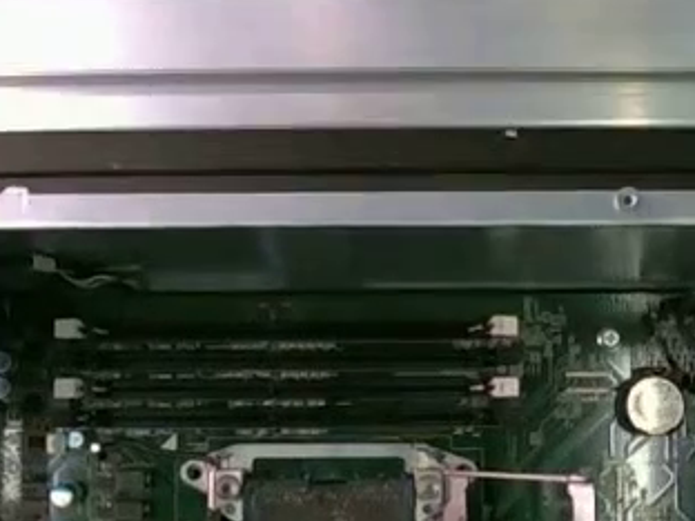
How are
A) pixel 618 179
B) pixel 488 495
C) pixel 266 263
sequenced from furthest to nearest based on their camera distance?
pixel 488 495, pixel 266 263, pixel 618 179

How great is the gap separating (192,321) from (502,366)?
0.11 meters

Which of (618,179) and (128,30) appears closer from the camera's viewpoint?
(618,179)

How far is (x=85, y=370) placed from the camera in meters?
0.30

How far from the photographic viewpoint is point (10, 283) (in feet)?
0.96

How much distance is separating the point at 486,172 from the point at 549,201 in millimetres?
13

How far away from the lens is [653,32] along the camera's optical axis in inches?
14.00

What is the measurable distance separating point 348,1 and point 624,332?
0.543 feet

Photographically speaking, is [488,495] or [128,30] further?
[128,30]

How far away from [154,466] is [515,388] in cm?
12.7

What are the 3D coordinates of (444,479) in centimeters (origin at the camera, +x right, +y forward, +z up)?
(3.3, 29.8, -7.5)

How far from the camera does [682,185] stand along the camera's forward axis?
16.8 cm

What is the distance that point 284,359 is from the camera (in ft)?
1.01

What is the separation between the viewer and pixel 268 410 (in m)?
0.31

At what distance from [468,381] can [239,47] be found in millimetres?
157

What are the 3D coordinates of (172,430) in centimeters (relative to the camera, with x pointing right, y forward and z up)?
(-6.1, 30.5, -6.0)

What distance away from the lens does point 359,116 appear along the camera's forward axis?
1.141ft

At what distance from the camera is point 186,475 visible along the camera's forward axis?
0.989 feet

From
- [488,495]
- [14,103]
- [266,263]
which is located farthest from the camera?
[14,103]

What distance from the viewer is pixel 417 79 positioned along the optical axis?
351 millimetres

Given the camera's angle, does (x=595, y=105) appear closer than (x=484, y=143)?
No

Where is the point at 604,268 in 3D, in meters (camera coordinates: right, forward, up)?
(0.080, 0.277, -0.003)

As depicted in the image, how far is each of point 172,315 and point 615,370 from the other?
0.16 meters
